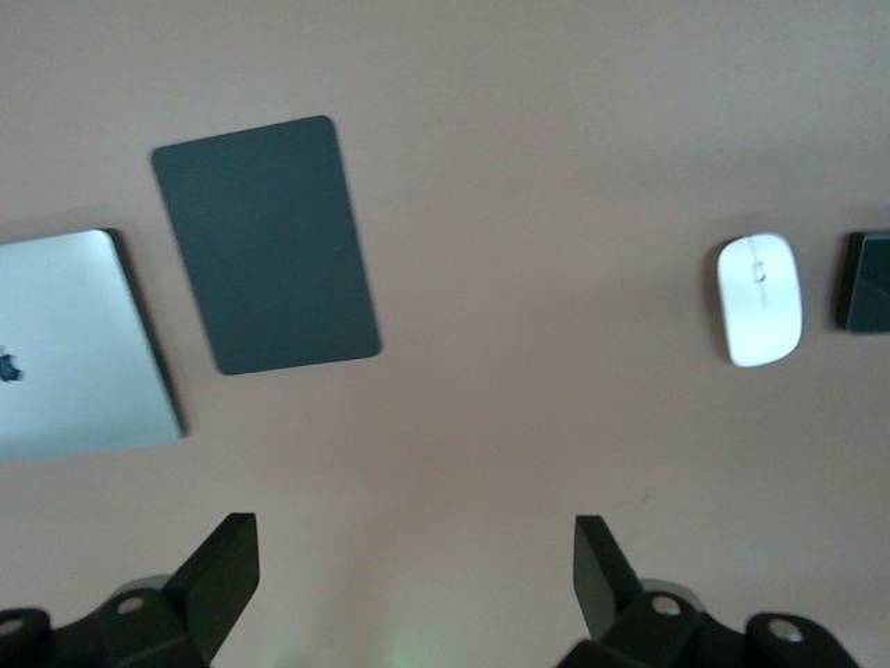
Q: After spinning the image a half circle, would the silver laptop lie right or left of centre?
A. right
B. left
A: A. right
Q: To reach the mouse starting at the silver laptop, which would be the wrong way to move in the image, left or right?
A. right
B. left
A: B. left
